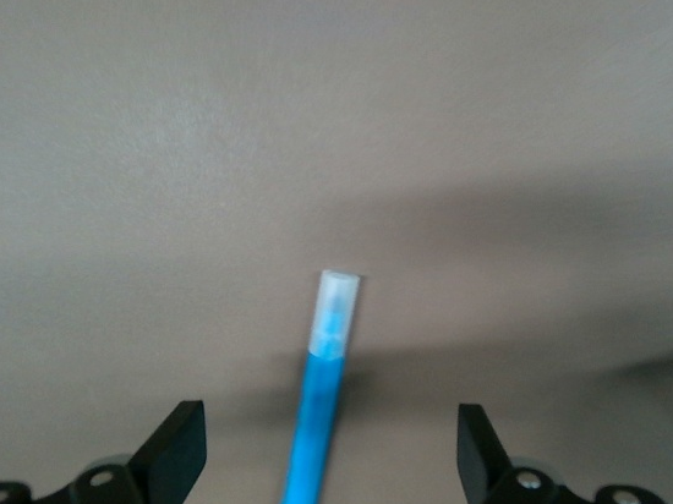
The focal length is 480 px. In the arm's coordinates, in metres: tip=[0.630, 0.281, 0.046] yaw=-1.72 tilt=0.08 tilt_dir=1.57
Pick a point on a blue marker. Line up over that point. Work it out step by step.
Blue marker: pixel (317, 405)
Spot straight below the gripper: (351, 365)
Gap right in the picture ≈ -0.015 m
Gap up in the picture ≈ -0.017 m
Picture right, in the arm's axes = (cos(yaw), sin(yaw)) = (cos(-1.72), sin(-1.72)) = (-0.149, -0.989)
Picture up, in the arm's axes = (-sin(yaw), cos(yaw)) = (0.989, -0.149)
Move = gap right * picture right + gap up * picture up = -0.015 * (-0.149, -0.989) + (-0.017) * (0.989, -0.149) = (-0.015, 0.017) m
New position = tip + move = (0.630, 0.281) + (-0.015, 0.017) = (0.615, 0.298) m
Distance to move = sqrt((-0.015)^2 + 0.017^2) = 0.023 m
Lined up to begin with (within 0.02 m)? 0.023 >= 0.02, so no
